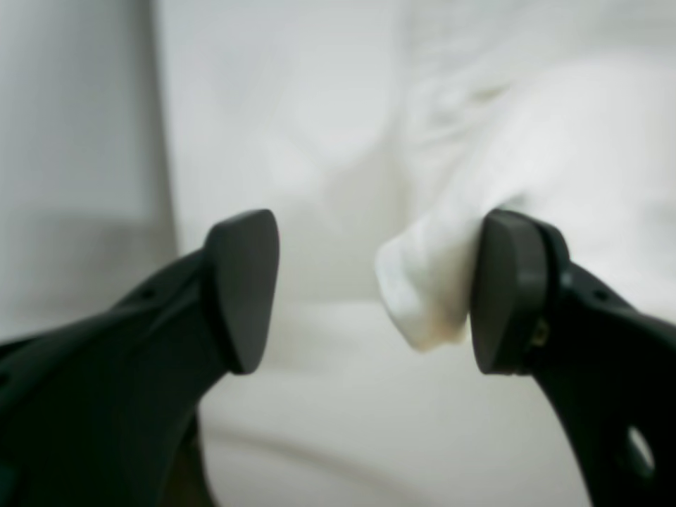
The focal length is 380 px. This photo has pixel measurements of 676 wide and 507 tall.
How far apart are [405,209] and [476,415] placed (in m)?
0.11

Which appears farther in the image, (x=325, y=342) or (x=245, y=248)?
(x=325, y=342)

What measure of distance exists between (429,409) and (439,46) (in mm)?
188

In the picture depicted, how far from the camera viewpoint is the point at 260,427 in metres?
0.27

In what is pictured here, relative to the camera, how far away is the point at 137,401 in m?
0.07

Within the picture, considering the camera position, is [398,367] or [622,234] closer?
[622,234]

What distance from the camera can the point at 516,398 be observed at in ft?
0.58

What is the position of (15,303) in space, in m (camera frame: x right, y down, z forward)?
(-0.306, 0.048, 0.399)

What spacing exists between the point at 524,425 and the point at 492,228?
0.13 metres

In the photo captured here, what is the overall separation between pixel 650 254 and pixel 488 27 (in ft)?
0.40

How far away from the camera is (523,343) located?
0.08 metres

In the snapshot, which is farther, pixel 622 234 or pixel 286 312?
pixel 286 312

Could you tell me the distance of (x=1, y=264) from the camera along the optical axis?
0.39m

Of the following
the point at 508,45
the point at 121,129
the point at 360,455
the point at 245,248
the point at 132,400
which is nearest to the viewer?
the point at 132,400

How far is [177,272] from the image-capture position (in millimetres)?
88

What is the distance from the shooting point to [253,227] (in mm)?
106

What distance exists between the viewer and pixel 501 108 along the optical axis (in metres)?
0.17

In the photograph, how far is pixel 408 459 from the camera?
0.696 feet

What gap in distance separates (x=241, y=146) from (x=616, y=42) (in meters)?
0.21

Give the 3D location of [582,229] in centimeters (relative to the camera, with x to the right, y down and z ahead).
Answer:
(9.3, -0.9, 13.6)

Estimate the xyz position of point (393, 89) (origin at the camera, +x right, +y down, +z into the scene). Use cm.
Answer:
(3.0, -8.7, 20.1)

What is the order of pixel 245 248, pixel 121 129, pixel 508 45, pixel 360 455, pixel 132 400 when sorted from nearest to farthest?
1. pixel 132 400
2. pixel 245 248
3. pixel 508 45
4. pixel 360 455
5. pixel 121 129
